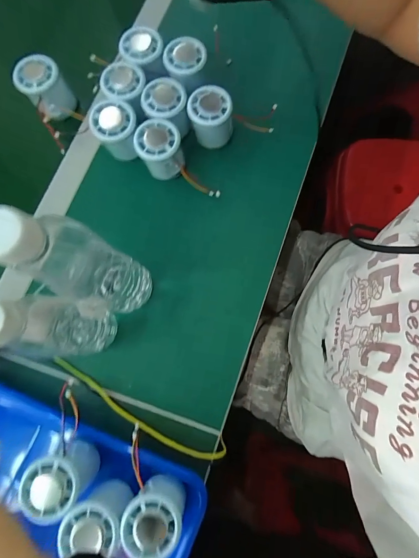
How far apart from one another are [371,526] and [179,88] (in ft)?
1.760

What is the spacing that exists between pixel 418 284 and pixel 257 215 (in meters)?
0.318

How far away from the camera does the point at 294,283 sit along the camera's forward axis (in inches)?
21.97

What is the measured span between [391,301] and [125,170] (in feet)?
1.288

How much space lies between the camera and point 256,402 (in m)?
0.530

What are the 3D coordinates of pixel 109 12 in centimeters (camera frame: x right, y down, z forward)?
(-26.0, -72.8, 82.5)

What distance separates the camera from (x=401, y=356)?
220 mm

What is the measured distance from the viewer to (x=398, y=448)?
0.650 ft

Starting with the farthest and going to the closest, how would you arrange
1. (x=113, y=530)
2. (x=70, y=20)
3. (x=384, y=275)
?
1. (x=70, y=20)
2. (x=113, y=530)
3. (x=384, y=275)

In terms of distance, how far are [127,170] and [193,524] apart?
448 mm

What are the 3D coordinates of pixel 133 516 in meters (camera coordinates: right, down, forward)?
(-0.068, 0.227, 0.302)

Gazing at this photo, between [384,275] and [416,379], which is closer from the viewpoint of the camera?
[416,379]

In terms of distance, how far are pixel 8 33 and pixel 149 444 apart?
1044mm

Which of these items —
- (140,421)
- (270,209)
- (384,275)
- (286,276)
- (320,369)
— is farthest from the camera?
(286,276)

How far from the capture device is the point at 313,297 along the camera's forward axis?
46.3 cm

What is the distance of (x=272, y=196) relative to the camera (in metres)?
0.482

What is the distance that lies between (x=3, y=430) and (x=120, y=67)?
1.573 ft

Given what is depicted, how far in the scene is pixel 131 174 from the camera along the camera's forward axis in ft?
1.500

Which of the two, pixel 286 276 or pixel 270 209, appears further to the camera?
pixel 286 276

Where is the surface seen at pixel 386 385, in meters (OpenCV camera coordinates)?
(0.142, 0.084, 0.222)

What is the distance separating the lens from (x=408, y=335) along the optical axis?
0.215 meters

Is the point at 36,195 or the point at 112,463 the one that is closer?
the point at 112,463

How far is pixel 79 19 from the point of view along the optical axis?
832 millimetres
